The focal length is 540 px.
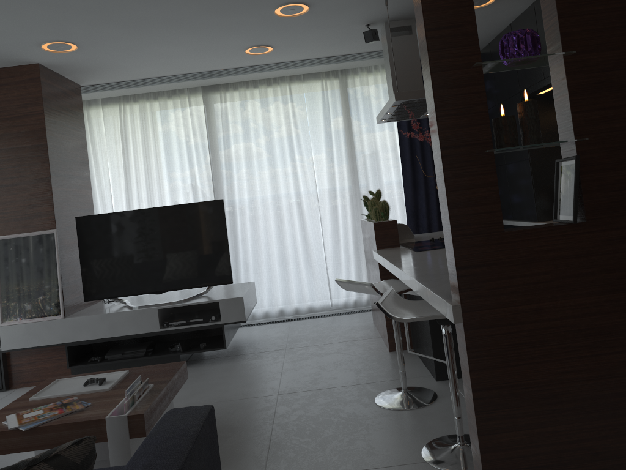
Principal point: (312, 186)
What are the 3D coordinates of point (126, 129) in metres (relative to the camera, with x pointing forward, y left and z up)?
(5.82, 2.01, 0.62)

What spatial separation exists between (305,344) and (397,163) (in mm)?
2222

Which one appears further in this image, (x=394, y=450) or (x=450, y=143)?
(x=394, y=450)

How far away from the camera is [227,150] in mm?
5760

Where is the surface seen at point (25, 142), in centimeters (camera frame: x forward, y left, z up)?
(433, 231, 35)

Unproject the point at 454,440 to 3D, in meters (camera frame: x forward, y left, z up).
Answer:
(2.42, -0.63, -1.14)

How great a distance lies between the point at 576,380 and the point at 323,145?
4298 millimetres

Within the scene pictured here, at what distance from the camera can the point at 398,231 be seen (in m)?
4.59

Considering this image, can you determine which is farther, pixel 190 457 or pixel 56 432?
pixel 56 432

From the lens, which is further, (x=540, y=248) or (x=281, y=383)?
(x=281, y=383)

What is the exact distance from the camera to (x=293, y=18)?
4048 mm

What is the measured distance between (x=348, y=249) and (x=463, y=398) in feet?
9.48

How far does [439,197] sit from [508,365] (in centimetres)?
59

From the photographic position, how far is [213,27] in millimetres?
4022

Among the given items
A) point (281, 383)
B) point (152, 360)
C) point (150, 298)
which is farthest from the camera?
point (150, 298)

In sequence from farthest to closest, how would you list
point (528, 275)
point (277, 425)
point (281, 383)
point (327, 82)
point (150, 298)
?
point (327, 82), point (150, 298), point (281, 383), point (277, 425), point (528, 275)

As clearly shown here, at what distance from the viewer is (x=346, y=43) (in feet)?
15.9

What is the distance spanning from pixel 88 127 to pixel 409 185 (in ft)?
11.5

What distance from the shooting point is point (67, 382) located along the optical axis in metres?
2.97

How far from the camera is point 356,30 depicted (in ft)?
14.8

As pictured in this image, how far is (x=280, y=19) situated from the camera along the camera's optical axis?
4039 millimetres

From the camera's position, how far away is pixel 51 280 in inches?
168

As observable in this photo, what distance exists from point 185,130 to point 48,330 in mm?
2450
